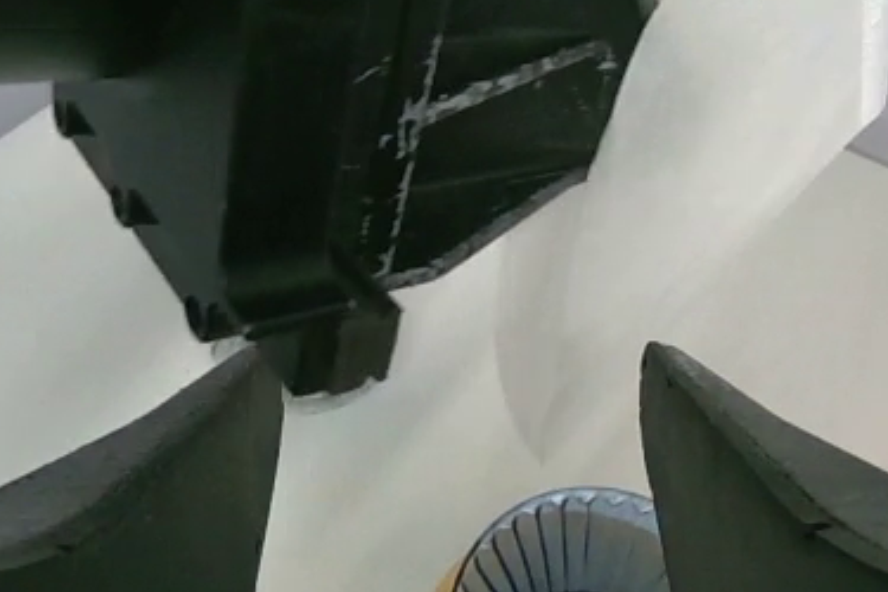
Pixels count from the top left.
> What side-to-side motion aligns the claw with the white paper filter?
That's 5.0 centimetres right.
